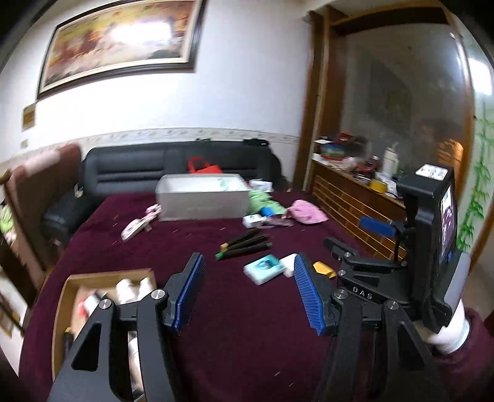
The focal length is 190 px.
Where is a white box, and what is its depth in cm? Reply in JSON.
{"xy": [184, 197], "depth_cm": 52.6}
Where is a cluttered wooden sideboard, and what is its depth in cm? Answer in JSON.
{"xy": [345, 198], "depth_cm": 111.3}
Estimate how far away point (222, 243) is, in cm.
48.3
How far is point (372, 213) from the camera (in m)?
0.897
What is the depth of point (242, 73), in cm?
137.0
